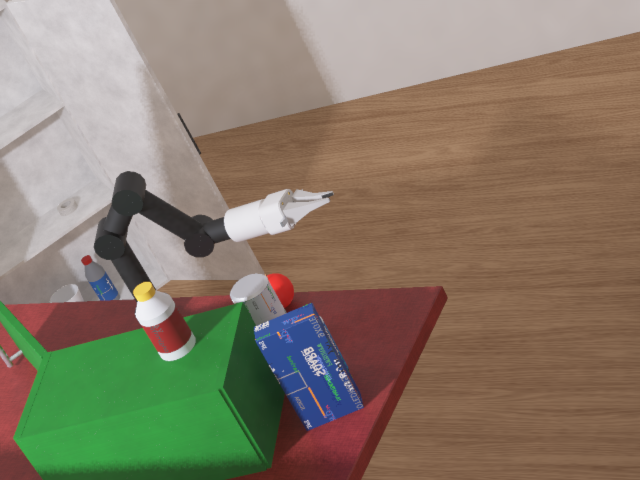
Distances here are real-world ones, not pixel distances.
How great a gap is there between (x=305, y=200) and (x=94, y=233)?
203.7 cm

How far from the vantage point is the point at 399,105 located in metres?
4.865

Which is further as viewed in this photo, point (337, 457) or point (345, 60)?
point (345, 60)

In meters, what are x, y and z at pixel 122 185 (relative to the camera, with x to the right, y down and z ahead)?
(-0.325, -0.090, 2.627)

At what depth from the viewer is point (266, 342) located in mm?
2305

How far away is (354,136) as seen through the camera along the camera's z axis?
482.9 centimetres

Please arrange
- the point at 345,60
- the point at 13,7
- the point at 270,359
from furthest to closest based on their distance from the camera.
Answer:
the point at 345,60 > the point at 13,7 > the point at 270,359

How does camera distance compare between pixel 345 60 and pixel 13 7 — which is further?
pixel 345 60

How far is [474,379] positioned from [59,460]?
153.0cm

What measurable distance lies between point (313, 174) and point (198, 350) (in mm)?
2410

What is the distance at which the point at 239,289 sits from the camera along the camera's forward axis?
2.547 m

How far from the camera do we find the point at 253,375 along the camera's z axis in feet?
7.859

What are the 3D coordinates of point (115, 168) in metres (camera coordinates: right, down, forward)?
(-0.559, -0.195, 4.370)

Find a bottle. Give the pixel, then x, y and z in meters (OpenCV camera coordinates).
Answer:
[163, 322], at (-0.229, 0.121, 2.343)

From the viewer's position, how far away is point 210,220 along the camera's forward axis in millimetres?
2788

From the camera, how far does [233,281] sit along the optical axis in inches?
176.25

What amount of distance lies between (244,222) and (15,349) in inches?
20.92

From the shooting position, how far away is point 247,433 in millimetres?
2331
